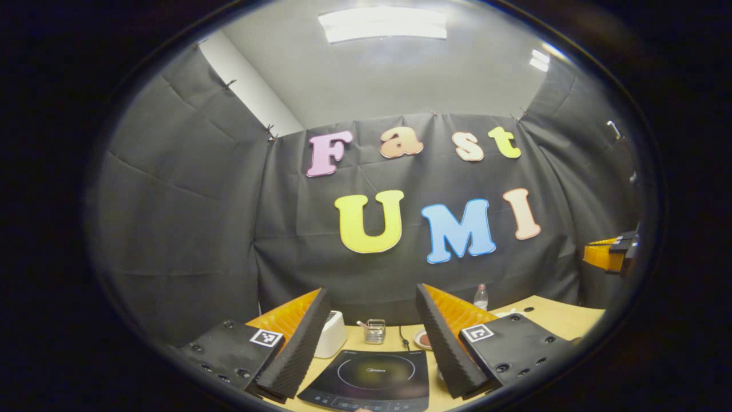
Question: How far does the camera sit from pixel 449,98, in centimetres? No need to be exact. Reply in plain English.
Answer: Close to 192 cm.

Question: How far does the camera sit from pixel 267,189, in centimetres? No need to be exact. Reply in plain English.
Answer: Close to 105 cm.

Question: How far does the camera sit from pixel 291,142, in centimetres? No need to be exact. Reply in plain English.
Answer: Close to 123 cm.

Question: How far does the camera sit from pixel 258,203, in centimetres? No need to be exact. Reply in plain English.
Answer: Close to 102 cm.

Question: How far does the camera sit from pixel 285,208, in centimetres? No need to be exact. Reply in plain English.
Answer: Close to 101 cm.

